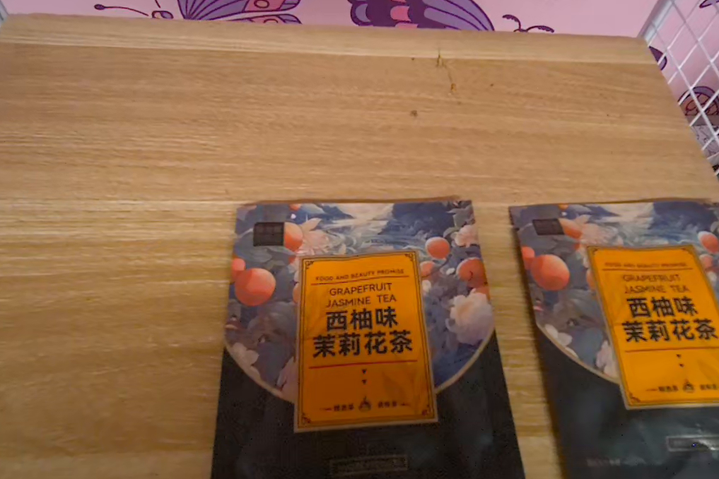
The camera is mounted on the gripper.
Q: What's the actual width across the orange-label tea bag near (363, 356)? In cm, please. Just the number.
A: 3.8
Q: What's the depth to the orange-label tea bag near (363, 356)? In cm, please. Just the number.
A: 13.7
